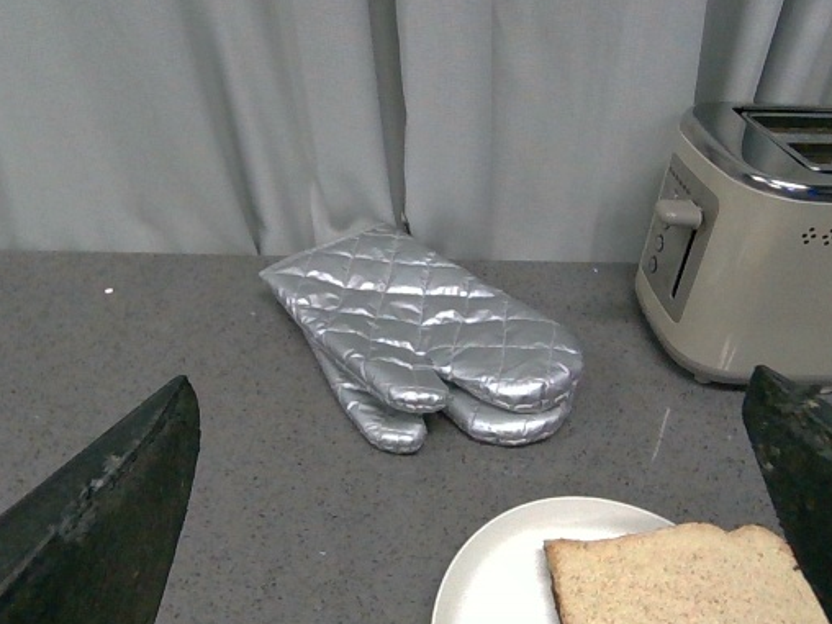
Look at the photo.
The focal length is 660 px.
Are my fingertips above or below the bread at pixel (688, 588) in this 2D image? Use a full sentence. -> The fingertips appear above the bread at pixel (688, 588) in the 2D image.
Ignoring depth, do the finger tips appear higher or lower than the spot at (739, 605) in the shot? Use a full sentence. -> The finger tips are higher in the shot.
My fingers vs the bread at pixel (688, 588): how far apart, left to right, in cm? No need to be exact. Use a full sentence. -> The left-right offset of the bread at pixel (688, 588) with respect to the end effector is 15 cm to the right.
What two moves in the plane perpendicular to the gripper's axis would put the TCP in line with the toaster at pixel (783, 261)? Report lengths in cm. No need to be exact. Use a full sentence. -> In gripper coordinates, pointing the fingers straight at the toaster at pixel (783, 261) calls for a shift of 25 cm to the right and 15 cm down.
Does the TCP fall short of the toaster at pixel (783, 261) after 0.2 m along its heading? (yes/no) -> yes
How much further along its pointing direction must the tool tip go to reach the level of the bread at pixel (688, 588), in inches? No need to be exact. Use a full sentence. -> The gripper's remaining advance to be level with the bread at pixel (688, 588) is 6 in.
